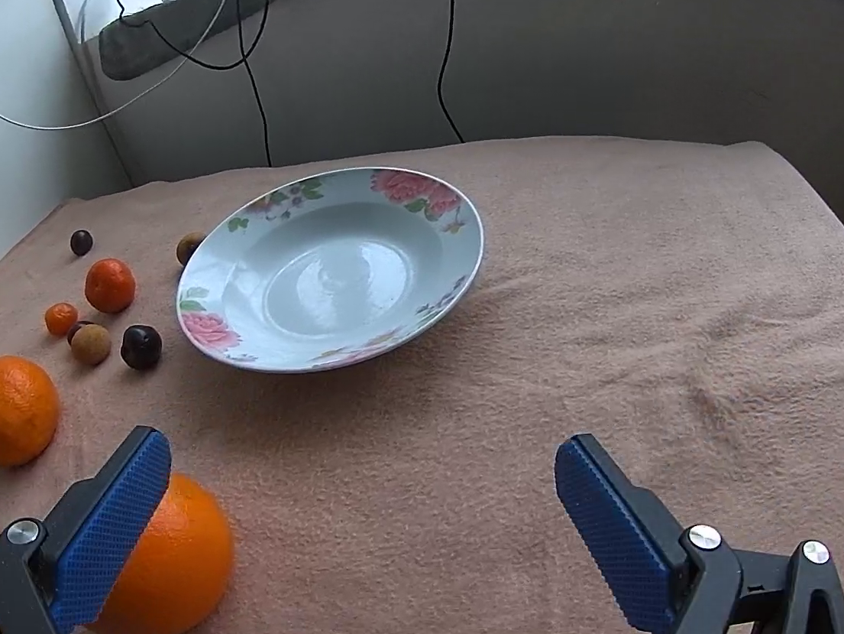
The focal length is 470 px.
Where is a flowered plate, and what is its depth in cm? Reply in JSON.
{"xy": [337, 268], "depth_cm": 29.1}
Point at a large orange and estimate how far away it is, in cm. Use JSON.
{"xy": [10, 406], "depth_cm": 20.8}
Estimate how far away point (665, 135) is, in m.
0.46
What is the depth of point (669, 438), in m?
0.16
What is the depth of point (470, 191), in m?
0.33
